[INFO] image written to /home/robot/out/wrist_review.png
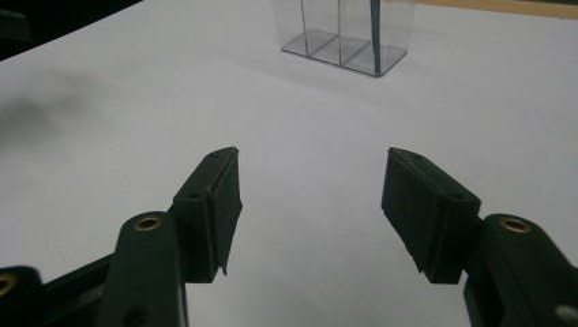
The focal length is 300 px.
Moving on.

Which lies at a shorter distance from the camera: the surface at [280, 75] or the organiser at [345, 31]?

the organiser at [345, 31]

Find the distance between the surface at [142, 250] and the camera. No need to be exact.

approx. 6 centimetres

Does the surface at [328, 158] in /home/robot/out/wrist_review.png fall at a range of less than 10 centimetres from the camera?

no

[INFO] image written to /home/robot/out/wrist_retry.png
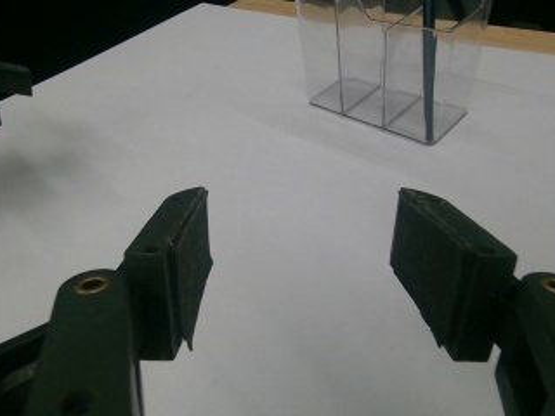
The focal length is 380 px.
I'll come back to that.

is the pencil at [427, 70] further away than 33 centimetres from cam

no

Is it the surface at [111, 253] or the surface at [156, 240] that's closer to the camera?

the surface at [156, 240]

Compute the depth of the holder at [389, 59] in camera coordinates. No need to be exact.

approx. 26 centimetres

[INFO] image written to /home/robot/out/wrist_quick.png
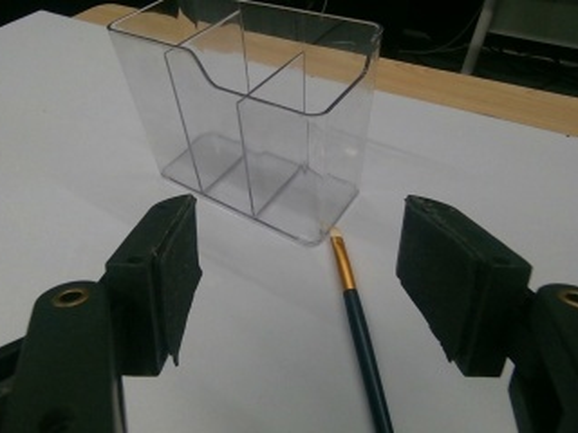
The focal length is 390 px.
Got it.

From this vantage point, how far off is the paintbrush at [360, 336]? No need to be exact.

approx. 18 centimetres

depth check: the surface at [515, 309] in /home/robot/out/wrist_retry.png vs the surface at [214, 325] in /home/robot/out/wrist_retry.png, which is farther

the surface at [214, 325] in /home/robot/out/wrist_retry.png

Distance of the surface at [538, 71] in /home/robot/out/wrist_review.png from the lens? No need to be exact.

approx. 25 centimetres

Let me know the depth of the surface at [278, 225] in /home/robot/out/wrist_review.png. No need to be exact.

approx. 18 centimetres

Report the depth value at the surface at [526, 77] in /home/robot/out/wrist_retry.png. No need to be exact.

approx. 33 centimetres

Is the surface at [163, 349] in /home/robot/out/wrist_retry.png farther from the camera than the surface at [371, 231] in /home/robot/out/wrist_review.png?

no

